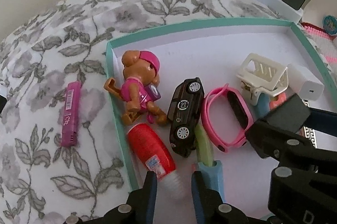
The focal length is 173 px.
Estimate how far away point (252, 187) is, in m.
0.158
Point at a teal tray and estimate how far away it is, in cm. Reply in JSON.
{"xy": [195, 23], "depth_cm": 18.2}
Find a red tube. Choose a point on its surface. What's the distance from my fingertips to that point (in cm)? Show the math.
Where the fingertips would meet: at (172, 177), depth: about 13.1 cm
Red tube: at (151, 152), depth: about 14.8 cm
Ahead = object depth - fingertip depth = 14.8 - 13.1 = 1.7 cm
Right of the fingertips: about -1.8 cm
Down from the fingertips: about -1.7 cm
Straight-line distance = sqrt(ahead^2 + right^2 + down^2) = sqrt(1.7^2 + (-1.8)^2 + (-1.7)^2) = 3.0 cm
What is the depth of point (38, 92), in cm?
19.4
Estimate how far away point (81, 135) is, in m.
0.177
